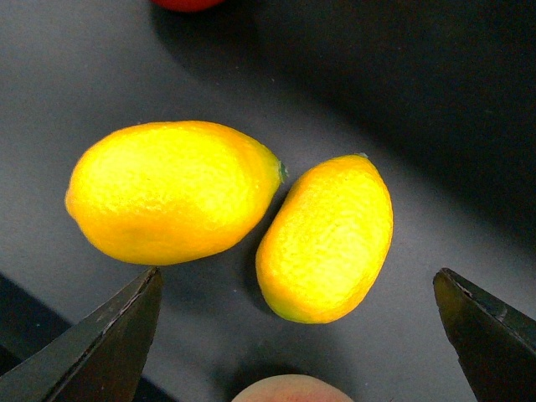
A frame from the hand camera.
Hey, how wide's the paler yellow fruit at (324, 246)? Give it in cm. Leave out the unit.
4.8
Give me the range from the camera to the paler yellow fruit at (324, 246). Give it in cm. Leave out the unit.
12.6
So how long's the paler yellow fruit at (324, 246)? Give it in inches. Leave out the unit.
3.0
